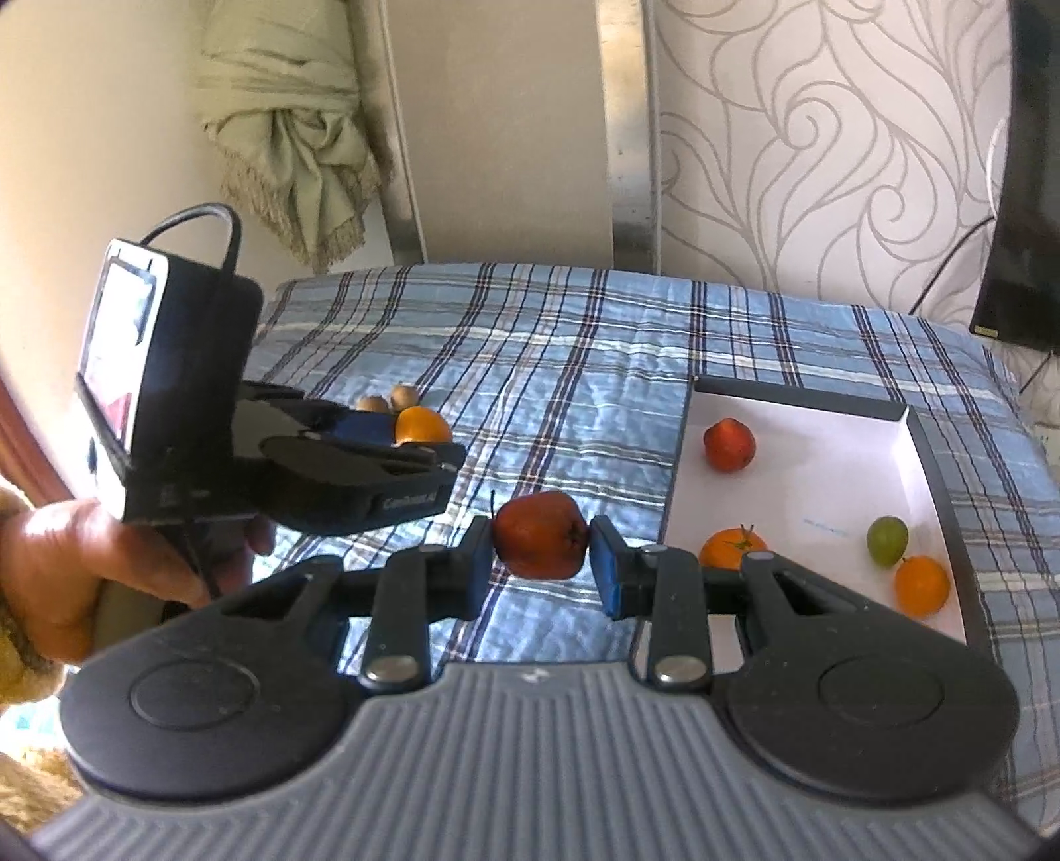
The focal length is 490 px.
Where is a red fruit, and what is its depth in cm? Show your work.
Pixel: (538, 530)
Opposite edges: (540, 493), (540, 579)
Span in pixels = 579 − 493 = 86 px
Actual span ≈ 2.4 cm
Depth = focal length × actual span / span in pixels = 490 × 2.4 / 86 = 13.7 cm
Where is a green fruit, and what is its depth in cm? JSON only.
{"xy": [888, 536], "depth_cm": 21.7}
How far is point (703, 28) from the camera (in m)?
0.435
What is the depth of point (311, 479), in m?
0.138
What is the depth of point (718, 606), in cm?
8.4
